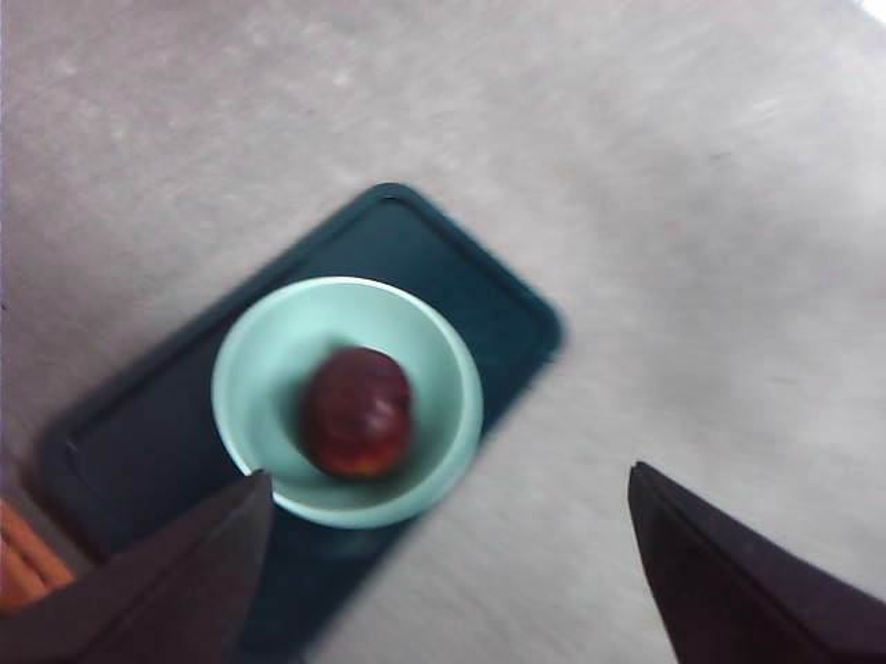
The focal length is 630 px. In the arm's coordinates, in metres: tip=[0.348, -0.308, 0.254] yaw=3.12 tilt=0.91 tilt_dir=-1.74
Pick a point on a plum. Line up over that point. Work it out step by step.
Plum: pixel (355, 418)
Where the gripper would land: (376, 619)
Gap right in the picture ≈ -0.020 m
Gap up in the picture ≈ 0.084 m
Picture right, in the arm's axes = (cos(yaw), sin(yaw)) = (cos(3.12), sin(3.12)) = (-1.000, 0.022)
Picture up, in the arm's axes = (-sin(yaw), cos(yaw)) = (-0.022, -1.000)
Move = gap right · picture right + gap up · picture up = -0.020 · (-1.000, 0.022) + 0.084 · (-0.022, -1.000) = (0.018, -0.084) m
New position = tip + move = (0.348, -0.308) + (0.018, -0.084) = (0.366, -0.392) m
Distance to move = √(0.018² + (-0.084)²) = 0.086 m
Lined up already (within 0.02 m)? 0.086 ≥ 0.02, so no
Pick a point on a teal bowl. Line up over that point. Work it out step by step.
Teal bowl: pixel (309, 318)
Where the gripper would land: (376, 619)
Gap right in the picture ≈ -0.048 m
Gap up in the picture ≈ 0.141 m
Picture right, in the arm's axes = (cos(yaw), sin(yaw)) = (cos(3.12), sin(3.12)) = (-1.000, 0.022)
Picture up, in the arm's axes = (-sin(yaw), cos(yaw)) = (-0.022, -1.000)
Move = gap right · picture right + gap up · picture up = -0.048 · (-1.000, 0.022) + 0.141 · (-0.022, -1.000) = (0.045, -0.142) m
New position = tip + move = (0.348, -0.308) + (0.045, -0.142) = (0.393, -0.450) m
Distance to move = √(0.045² + (-0.142)²) = 0.149 m
Lined up already (within 0.02 m)? 0.149 ≥ 0.02, so no
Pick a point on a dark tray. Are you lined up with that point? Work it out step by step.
Dark tray: pixel (140, 455)
Where the gripper would land: (376, 619)
Gap right in the picture ≈ -0.123 m
Gap up in the picture ≈ 0.071 m
Picture right, in the arm's axes = (cos(yaw), sin(yaw)) = (cos(3.12), sin(3.12)) = (-1.000, 0.022)
Picture up, in the arm's axes = (-sin(yaw), cos(yaw)) = (-0.022, -1.000)
Move = gap right · picture right + gap up · picture up = -0.123 · (-1.000, 0.022) + 0.071 · (-0.022, -1.000) = (0.121, -0.074) m
New position = tip + move = (0.348, -0.308) + (0.121, -0.074) = (0.469, -0.382) m
Distance to move = √(0.121² + (-0.074)²) = 0.142 m
Lined up (within 0.02 m)? 0.142 ≥ 0.02, so no
